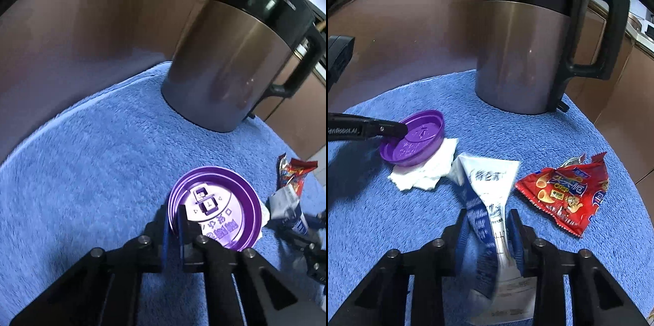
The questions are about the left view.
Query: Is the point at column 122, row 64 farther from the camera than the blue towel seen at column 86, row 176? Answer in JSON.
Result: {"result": true}
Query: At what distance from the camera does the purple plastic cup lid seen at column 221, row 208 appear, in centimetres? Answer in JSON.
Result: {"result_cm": 12.6}
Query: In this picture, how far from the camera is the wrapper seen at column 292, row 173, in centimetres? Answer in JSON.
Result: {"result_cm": 17.4}
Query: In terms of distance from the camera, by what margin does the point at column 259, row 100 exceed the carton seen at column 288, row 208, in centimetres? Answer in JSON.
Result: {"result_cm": 7.0}
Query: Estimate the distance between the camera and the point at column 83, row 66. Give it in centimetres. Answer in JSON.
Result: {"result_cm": 13.8}
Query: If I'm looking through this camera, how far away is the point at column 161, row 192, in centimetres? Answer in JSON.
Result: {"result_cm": 13.6}
